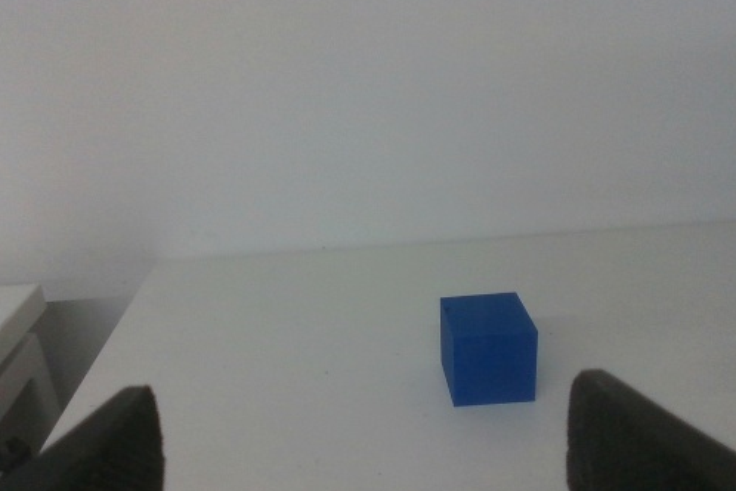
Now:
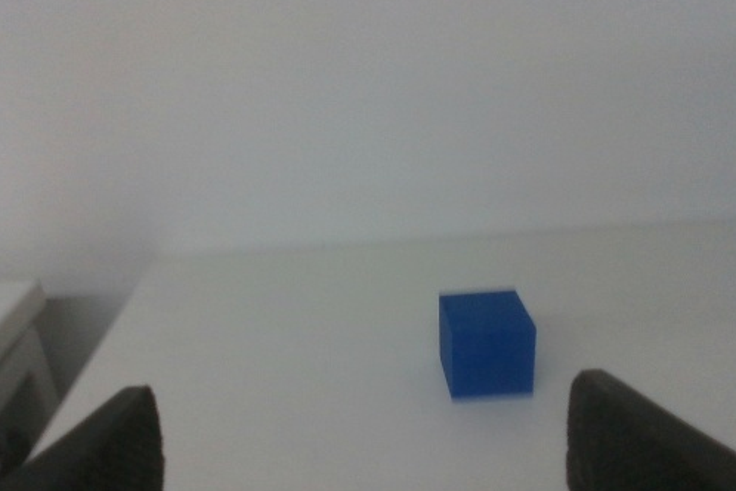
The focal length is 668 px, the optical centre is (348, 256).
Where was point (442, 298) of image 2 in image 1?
[443, 301]
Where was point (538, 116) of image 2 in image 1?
[538, 117]
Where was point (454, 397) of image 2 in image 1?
[455, 401]
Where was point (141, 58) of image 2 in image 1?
[140, 62]
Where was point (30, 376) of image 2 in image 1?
[31, 382]
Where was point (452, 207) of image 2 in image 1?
[453, 209]
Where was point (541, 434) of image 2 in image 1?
[544, 438]
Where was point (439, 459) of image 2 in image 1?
[441, 464]
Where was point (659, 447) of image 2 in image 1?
on the gripper
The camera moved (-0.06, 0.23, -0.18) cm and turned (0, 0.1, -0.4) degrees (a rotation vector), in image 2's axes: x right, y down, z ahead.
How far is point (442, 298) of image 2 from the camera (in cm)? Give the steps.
Match in image 1: (443, 301)
Lens distortion: small
With the camera's turn undone = (443, 301) rotated by (0, -0.1, 0.4) degrees = (441, 302)
Parallax in y = 302 - 298 = 4 px, too small to triangulate
Depth: about 45.4 cm
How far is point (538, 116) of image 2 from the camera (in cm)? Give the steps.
Match in image 1: (538, 117)
Lens distortion: small
With the camera's turn undone = (538, 117) rotated by (0, -0.1, 0.4) degrees = (538, 118)
Parallax in y = 118 - 116 = 2 px, too small to triangulate
Depth: about 61.3 cm
